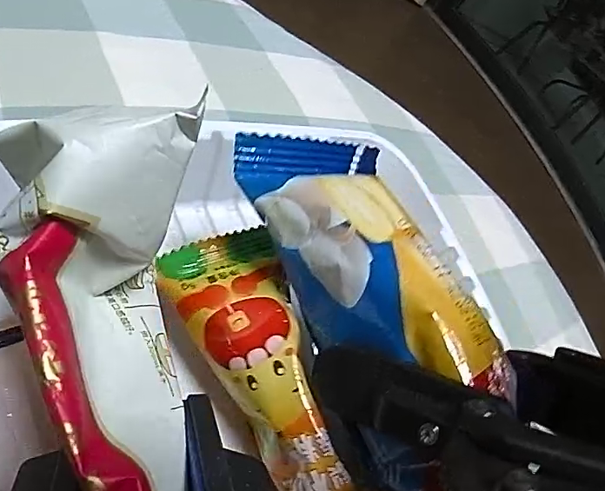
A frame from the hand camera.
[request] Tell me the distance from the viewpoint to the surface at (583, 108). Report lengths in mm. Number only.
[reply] 2323
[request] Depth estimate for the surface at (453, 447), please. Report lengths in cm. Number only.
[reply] 11.3
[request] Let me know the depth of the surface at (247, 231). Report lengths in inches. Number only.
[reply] 6.9
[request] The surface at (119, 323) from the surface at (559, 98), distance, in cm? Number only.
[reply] 277.1
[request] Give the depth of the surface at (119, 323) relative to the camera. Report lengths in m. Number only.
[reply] 0.103
